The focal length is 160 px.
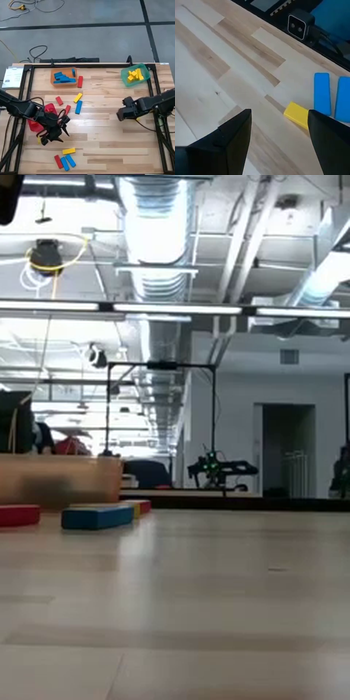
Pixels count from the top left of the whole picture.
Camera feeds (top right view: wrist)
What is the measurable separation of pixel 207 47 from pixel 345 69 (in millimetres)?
299

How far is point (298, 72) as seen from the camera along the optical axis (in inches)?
11.78

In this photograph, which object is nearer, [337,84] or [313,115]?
[313,115]

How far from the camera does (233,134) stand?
0.223 feet

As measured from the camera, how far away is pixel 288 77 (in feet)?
0.978

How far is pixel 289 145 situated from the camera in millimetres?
242

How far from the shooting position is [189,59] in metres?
0.360

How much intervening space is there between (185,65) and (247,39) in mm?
148

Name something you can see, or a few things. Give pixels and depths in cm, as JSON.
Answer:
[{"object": "yellow block", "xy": [296, 114], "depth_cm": 24.7}]

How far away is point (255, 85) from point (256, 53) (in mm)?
79

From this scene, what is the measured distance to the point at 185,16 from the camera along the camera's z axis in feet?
1.433

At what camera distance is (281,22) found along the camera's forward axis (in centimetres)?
36.6

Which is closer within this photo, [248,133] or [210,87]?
[248,133]

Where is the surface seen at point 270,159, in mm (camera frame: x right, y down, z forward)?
(11, 109, 237)

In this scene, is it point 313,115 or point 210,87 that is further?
point 210,87

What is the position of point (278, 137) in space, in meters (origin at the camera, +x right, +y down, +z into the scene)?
(0.025, 0.080, 0.250)

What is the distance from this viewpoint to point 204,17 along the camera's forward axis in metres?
0.421

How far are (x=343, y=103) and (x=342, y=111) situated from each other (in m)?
0.015
